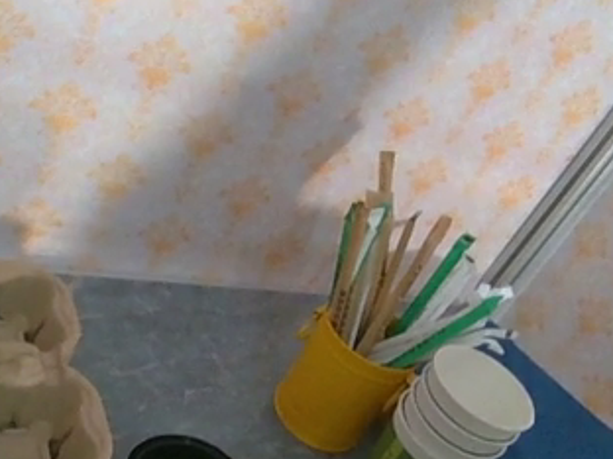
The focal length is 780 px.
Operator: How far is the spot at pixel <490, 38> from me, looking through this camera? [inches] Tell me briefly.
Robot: Looks like 32.1 inches.
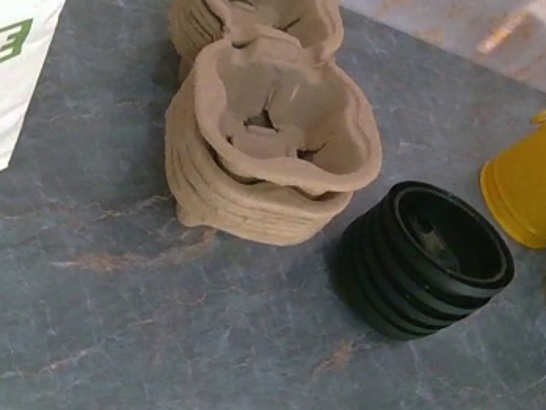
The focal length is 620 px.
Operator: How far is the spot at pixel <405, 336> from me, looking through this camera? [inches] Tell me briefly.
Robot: Looks like 16.0 inches.
